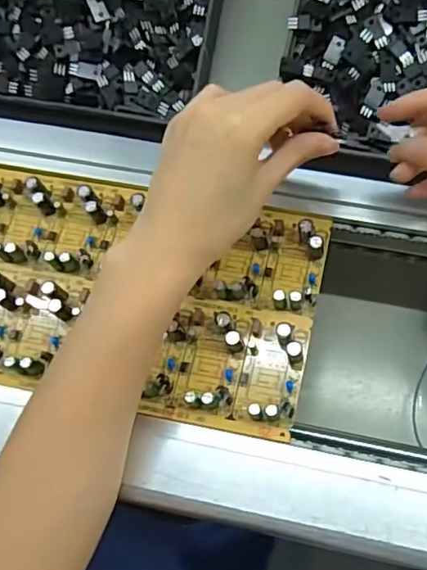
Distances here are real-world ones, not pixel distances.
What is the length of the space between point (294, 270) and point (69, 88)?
0.198m

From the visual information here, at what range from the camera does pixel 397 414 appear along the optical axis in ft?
1.346

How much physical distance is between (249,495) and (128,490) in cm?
6.8

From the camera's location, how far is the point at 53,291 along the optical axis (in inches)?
14.73

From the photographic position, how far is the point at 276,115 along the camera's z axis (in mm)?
272

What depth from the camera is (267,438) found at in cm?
32.7

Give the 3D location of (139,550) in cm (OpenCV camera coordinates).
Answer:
(-6.6, 25.6, 55.0)

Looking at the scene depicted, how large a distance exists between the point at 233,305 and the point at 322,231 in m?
0.078

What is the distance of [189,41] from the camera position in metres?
0.388

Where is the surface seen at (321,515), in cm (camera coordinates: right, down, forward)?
(6.1, 12.7, 30.0)

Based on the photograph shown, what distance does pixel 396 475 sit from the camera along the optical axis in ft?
0.991

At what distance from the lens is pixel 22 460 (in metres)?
0.301

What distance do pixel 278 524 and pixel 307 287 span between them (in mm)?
144

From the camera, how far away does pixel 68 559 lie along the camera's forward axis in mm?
300

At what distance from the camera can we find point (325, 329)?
0.450 meters

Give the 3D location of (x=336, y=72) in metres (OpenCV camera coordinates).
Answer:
(0.080, -0.135, 0.346)
